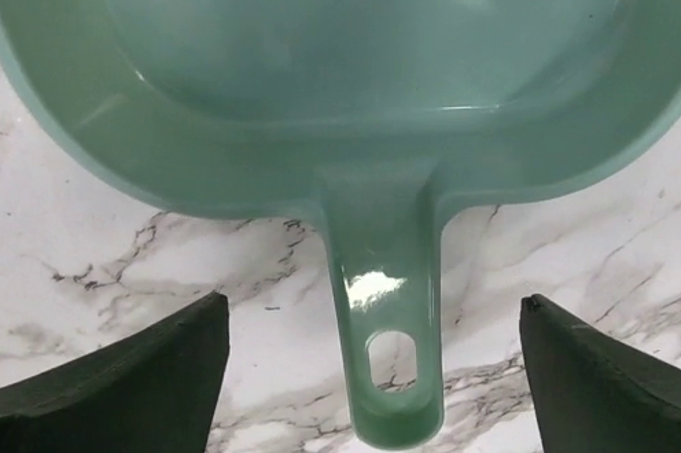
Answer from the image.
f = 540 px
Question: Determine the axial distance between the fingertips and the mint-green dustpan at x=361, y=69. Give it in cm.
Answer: 3.6

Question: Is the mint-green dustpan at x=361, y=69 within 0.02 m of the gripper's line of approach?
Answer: No

